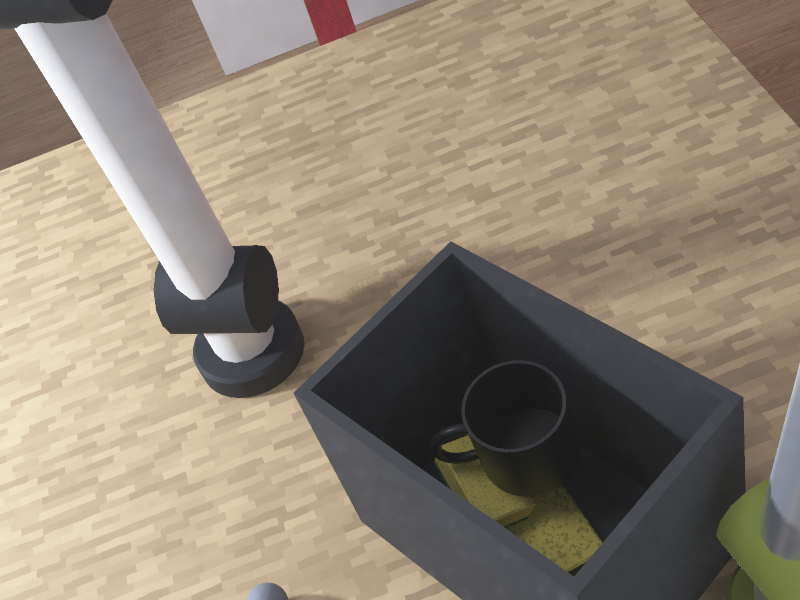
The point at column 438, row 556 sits 99 cm from the camera.
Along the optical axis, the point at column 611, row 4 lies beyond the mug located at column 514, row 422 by 49 cm.
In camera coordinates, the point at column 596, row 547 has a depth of 101 cm.
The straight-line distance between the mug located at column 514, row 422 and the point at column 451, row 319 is 11 cm.
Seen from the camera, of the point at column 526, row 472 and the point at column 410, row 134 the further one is the point at column 410, row 134.
